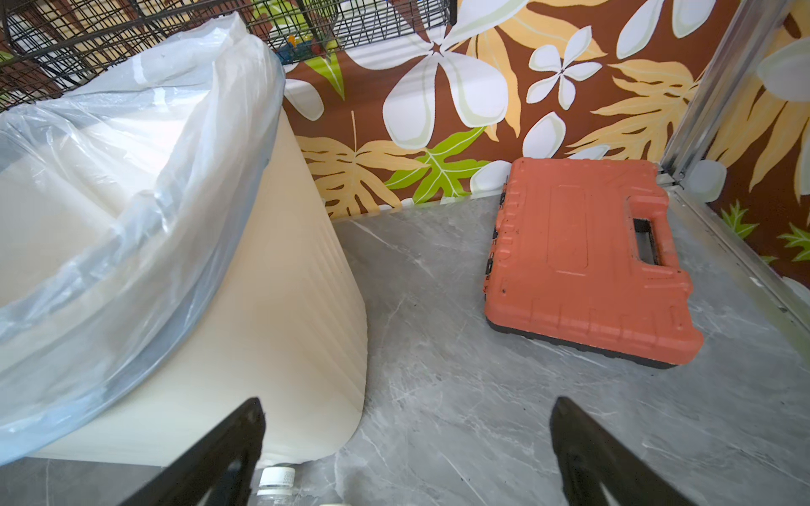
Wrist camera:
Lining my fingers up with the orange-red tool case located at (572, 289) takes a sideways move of 18 centimeters right.
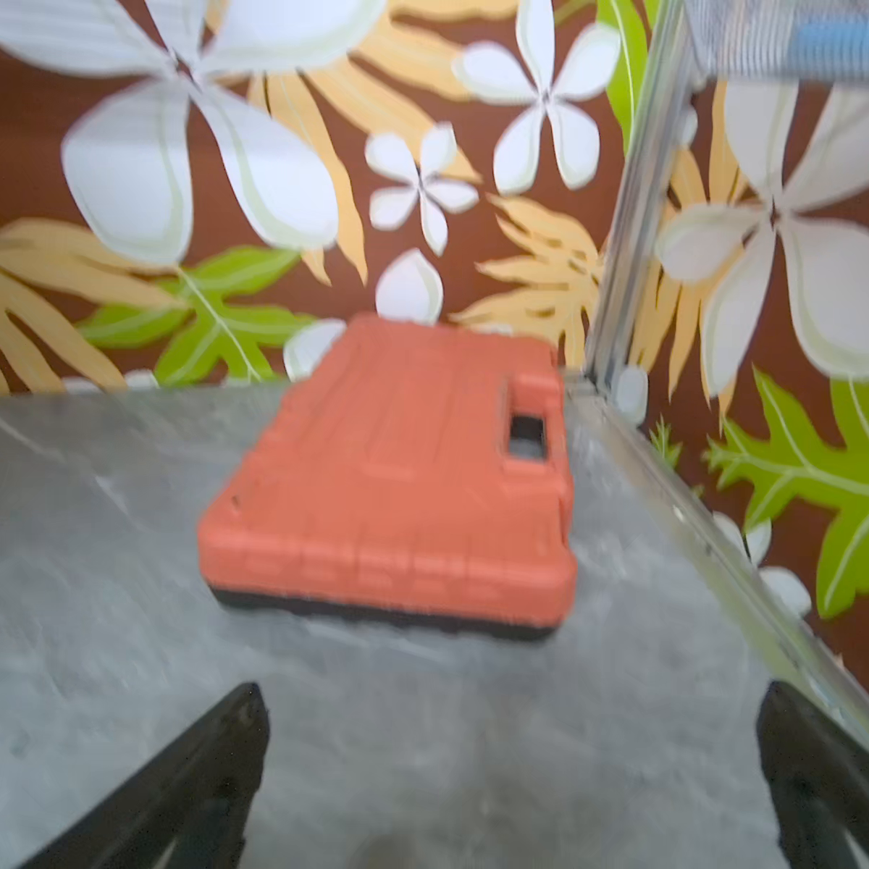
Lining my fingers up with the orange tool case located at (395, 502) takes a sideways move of 6 centimeters left.
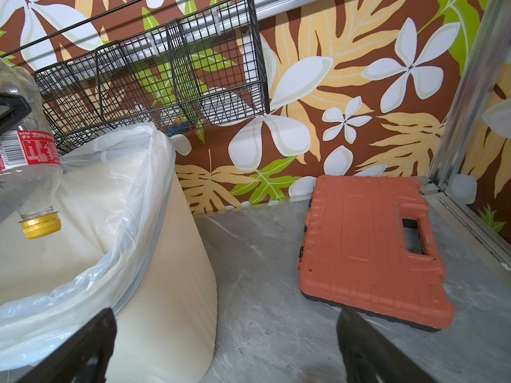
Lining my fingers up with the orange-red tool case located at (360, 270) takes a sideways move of 21 centimeters right.
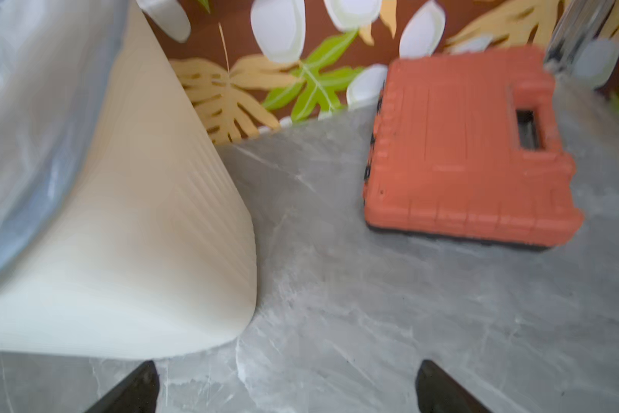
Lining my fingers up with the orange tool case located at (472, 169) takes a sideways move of 20 centimeters right.
